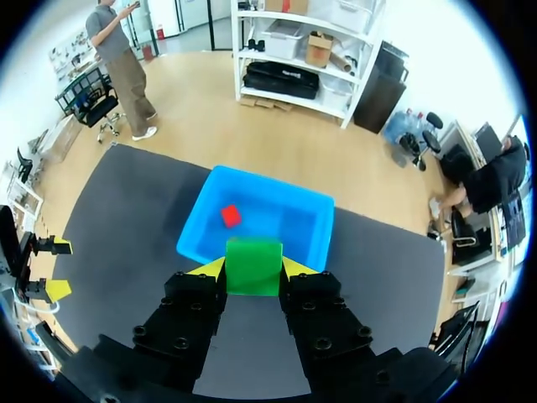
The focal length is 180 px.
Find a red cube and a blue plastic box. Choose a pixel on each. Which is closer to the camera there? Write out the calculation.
Red cube: pixel (230, 216), depth ≈ 31.5 cm
Blue plastic box: pixel (195, 225), depth ≈ 27.8 cm
Compare the depths: 27.8 < 31.5
Answer: blue plastic box
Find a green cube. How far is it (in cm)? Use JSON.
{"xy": [253, 265], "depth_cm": 9.6}
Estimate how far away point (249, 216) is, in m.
0.346
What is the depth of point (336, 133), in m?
1.488
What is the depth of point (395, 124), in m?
1.366
